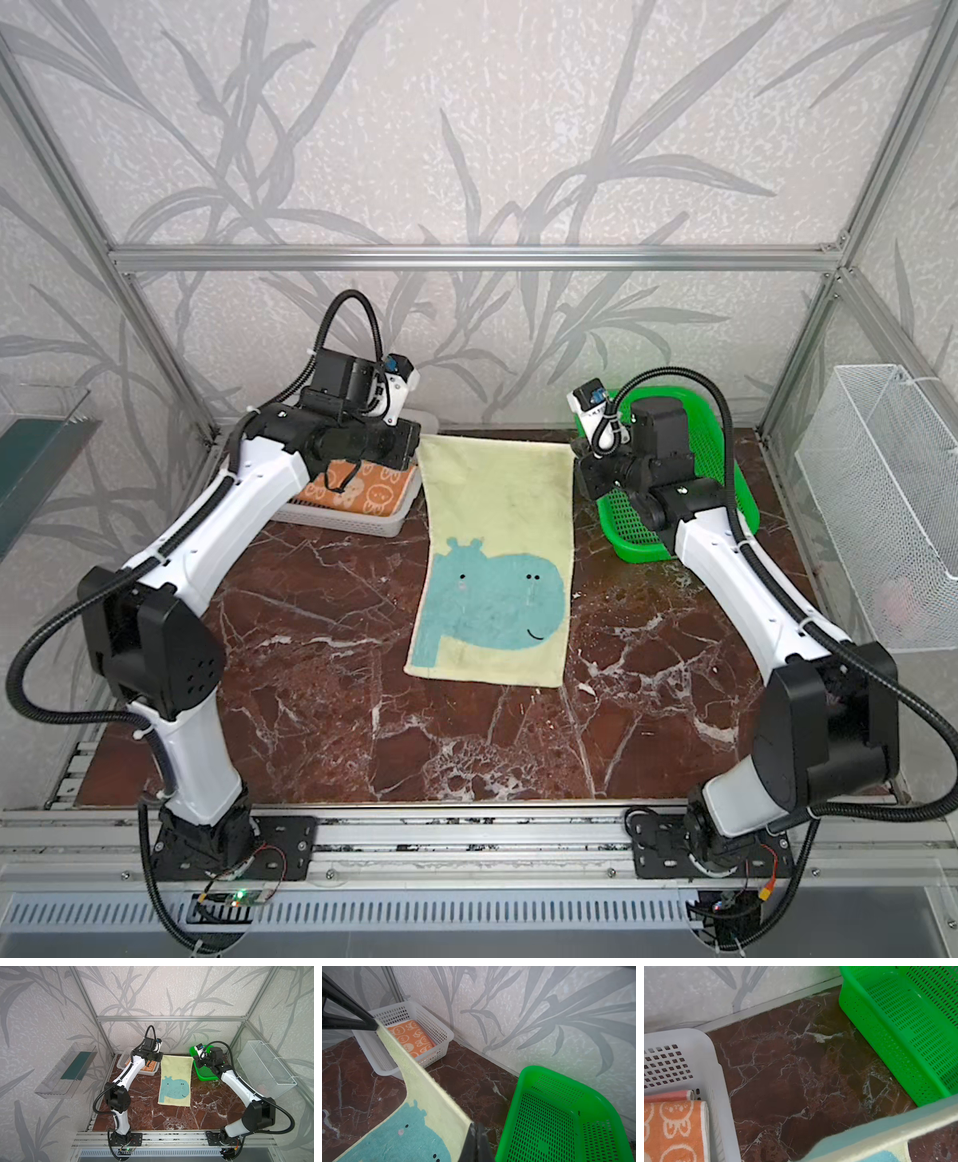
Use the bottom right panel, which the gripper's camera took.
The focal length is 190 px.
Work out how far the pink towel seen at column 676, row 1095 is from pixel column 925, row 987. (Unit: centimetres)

58.4 cm.

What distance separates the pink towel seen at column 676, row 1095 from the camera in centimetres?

29.2 cm.

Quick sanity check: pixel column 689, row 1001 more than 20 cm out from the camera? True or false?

True.

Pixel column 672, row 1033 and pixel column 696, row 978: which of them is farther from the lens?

Pixel column 696, row 978.

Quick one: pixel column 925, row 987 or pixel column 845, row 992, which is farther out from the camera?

Pixel column 925, row 987.

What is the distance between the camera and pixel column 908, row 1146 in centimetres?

38.3 cm.

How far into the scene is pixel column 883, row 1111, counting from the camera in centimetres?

40.0 cm.

